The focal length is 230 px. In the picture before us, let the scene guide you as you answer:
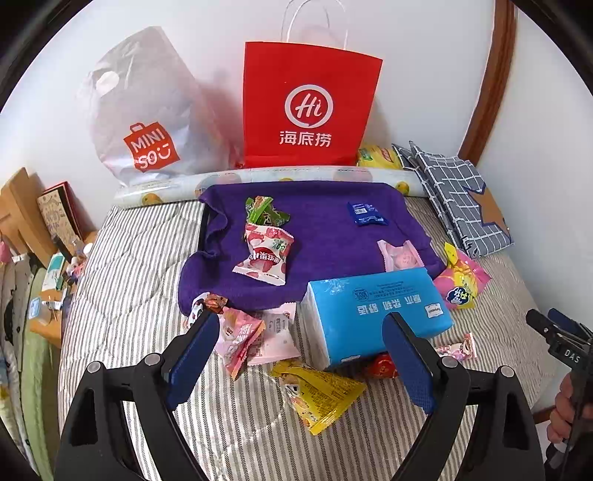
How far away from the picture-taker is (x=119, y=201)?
320 mm

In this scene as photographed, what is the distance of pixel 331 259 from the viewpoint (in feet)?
1.036

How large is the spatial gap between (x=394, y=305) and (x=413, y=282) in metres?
0.043

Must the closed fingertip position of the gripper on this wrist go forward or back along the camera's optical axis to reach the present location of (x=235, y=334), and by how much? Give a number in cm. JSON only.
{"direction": "forward", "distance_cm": 5.8}

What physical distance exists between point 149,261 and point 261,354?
218 millimetres

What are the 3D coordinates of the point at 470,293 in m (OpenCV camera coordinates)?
(0.234, 0.058, 0.249)

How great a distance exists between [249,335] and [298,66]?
381 mm

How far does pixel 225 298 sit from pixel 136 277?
0.159 meters

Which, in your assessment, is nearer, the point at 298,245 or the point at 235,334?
the point at 235,334

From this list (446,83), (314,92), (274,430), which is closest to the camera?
(274,430)

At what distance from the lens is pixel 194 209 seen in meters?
0.364

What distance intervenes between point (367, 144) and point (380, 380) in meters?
0.505

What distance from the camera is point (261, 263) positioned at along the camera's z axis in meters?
0.276

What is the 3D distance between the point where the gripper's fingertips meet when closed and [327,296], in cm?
8.9

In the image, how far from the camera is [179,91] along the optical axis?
24.4 cm

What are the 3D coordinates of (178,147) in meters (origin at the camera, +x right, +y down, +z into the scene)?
(-0.203, -0.174, 0.310)

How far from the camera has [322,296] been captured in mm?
216

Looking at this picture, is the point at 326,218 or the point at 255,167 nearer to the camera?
the point at 326,218

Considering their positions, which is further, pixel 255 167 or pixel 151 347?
pixel 255 167

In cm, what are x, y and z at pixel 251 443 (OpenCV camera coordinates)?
(-4.8, 18.6, 16.0)

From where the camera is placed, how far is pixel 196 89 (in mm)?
287

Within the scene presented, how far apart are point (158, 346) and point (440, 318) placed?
0.320m

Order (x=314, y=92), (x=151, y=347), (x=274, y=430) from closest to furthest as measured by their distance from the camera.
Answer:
(x=274, y=430) → (x=151, y=347) → (x=314, y=92)

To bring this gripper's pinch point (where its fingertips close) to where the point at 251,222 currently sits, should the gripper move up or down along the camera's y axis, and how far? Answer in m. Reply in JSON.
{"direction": "up", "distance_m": 0.075}

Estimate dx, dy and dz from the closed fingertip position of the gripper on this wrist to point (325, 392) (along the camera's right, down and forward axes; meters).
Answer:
(0.022, 0.084, 0.037)

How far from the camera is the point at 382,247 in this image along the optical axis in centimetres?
31.3

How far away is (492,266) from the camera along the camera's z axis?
35.9 centimetres
